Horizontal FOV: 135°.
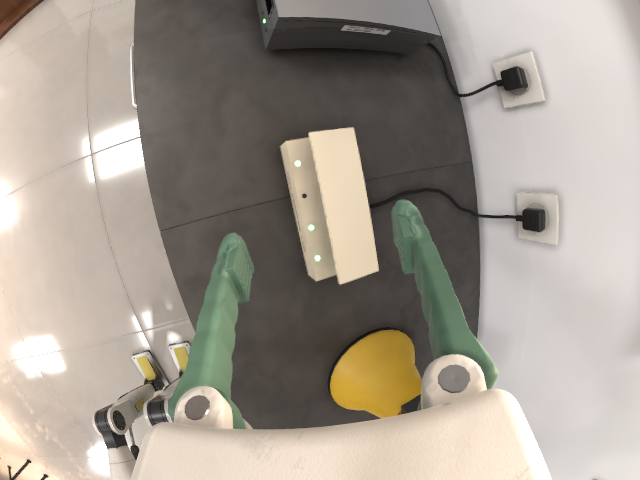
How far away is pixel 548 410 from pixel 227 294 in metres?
0.670

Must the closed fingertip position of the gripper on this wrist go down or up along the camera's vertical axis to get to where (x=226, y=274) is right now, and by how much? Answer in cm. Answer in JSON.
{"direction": "down", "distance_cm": 1.9}

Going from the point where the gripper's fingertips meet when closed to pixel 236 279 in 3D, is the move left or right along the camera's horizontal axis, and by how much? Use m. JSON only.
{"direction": "left", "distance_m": 0.046}

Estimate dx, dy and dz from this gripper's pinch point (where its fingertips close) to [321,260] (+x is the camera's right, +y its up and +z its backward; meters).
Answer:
(0.002, -0.025, -0.150)

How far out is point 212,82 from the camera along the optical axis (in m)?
0.279

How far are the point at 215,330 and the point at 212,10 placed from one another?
1.301 feet

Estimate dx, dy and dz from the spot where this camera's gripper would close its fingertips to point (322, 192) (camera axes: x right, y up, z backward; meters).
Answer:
(0.003, 0.049, -0.103)

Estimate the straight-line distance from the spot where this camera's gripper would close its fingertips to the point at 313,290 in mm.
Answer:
204

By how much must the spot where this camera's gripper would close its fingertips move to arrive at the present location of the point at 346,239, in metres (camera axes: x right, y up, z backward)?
(0.030, 0.000, -0.120)

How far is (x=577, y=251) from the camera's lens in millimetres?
291

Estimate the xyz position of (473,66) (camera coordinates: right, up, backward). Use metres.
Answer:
(0.284, 0.321, -0.372)

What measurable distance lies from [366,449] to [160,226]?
12.61 inches

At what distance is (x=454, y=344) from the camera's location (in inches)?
2.89

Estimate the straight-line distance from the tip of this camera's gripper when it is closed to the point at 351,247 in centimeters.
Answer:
12.9

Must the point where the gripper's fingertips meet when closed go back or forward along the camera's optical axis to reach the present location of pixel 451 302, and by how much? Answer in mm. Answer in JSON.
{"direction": "back", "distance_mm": 87}

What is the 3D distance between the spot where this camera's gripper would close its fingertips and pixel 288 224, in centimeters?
17.1

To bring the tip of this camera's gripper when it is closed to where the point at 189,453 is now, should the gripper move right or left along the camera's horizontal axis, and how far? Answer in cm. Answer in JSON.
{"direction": "left", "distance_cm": 3.0}

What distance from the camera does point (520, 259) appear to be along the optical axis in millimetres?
409

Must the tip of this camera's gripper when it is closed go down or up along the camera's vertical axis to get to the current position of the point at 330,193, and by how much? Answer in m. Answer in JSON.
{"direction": "up", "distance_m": 0.049}

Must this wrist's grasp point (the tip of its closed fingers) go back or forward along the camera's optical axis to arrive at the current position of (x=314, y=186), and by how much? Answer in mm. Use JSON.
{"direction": "forward", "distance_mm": 133}
